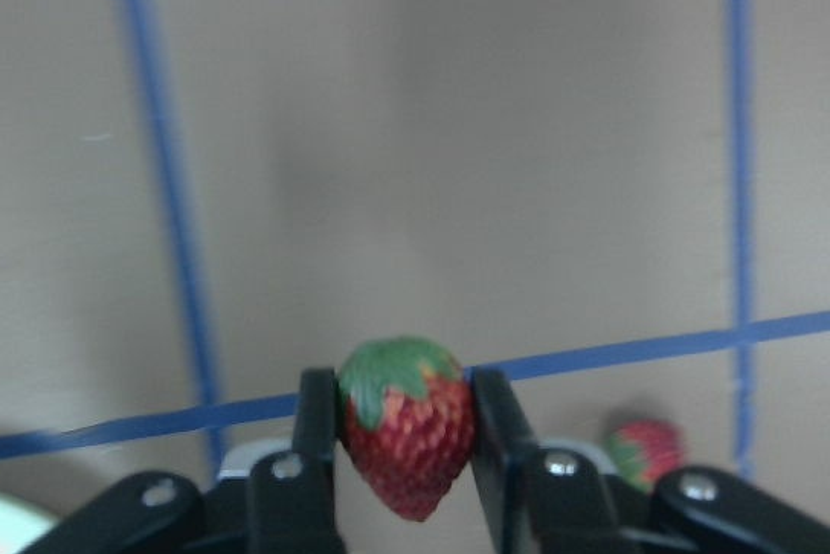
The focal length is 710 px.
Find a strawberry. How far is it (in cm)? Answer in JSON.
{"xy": [405, 392], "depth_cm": 14.0}
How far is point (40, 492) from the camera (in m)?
0.277
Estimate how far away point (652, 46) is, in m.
0.287
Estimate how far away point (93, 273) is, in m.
0.266
